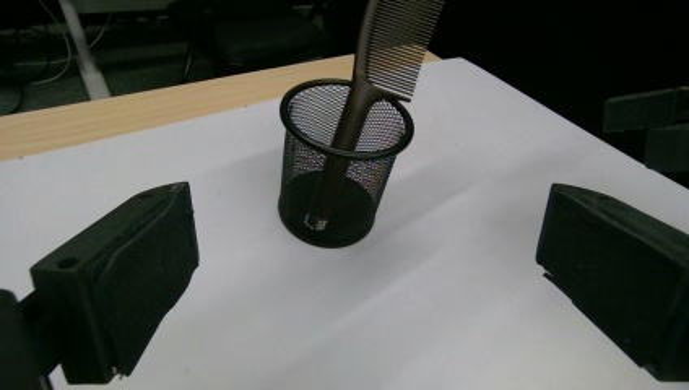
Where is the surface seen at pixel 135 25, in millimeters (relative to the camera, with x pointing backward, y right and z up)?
(-1772, -1059, 862)

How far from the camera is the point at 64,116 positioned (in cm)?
35.8

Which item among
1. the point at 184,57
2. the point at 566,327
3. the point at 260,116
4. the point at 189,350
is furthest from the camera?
the point at 184,57

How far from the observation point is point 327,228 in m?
0.266

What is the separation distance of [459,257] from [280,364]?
0.166m

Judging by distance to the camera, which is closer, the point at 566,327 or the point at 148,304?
the point at 148,304

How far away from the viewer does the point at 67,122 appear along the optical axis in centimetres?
35.3

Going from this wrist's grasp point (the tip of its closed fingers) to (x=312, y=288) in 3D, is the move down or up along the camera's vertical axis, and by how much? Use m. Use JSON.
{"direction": "down", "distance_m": 0.065}

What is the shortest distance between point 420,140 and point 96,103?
0.359 meters

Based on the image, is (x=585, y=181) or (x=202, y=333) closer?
(x=202, y=333)

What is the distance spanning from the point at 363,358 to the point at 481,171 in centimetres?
24.7

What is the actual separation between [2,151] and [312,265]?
30.0cm

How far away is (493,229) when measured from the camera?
32.5 cm

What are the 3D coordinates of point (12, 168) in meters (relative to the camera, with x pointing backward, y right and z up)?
(-0.279, -0.264, 0.022)

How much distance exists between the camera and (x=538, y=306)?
0.905 feet

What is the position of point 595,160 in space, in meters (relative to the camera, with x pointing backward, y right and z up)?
(-0.441, 0.316, 0.044)

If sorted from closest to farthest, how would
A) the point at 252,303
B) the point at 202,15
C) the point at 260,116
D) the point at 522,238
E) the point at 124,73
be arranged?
the point at 252,303, the point at 522,238, the point at 260,116, the point at 202,15, the point at 124,73

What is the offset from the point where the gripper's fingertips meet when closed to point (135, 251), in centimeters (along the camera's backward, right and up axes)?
(4.6, -4.9, -0.9)

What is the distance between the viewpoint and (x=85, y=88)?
4.492 feet

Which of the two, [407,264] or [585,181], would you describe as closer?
[407,264]

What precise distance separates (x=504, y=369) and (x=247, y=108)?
0.338 m

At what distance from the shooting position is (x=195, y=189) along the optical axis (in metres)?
0.297

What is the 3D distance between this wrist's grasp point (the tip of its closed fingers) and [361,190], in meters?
0.128

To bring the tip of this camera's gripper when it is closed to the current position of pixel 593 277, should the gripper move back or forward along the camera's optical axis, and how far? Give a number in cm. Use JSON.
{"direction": "back", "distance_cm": 3.6}

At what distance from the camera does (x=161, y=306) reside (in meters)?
0.074

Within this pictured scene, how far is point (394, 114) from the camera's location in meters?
0.256

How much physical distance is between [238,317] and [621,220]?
8.47 inches
